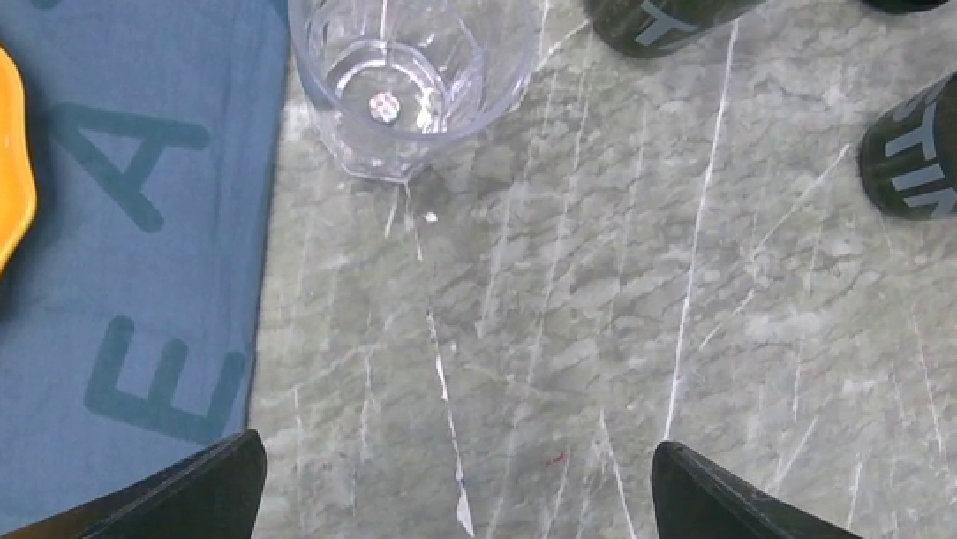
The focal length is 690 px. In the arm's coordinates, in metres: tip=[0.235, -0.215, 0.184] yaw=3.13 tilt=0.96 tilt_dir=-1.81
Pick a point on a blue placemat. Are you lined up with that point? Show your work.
Blue placemat: at (106, 366)
Where the gripper would land, going straight down: (355, 424)
Offset right in the picture ≈ -0.103 m
Offset up in the picture ≈ 0.024 m
Picture right, in the arm's axes = (cos(yaw), sin(yaw)) = (cos(3.13), sin(3.13)) = (-1.000, 0.012)
Picture up, in the arm's axes = (-sin(yaw), cos(yaw)) = (-0.012, -1.000)
Move = offset right × picture right + offset up × picture up = -0.103 × (-1.000, 0.012) + 0.024 × (-0.012, -1.000) = (0.103, -0.025) m
Target = tip + move = (0.235, -0.215) + (0.103, -0.025) = (0.338, -0.240) m
Length of the move = √(0.103² + (-0.025)²) = 0.106 m
Lined up (within 0.02 m)? 0.106 ≥ 0.02, so no
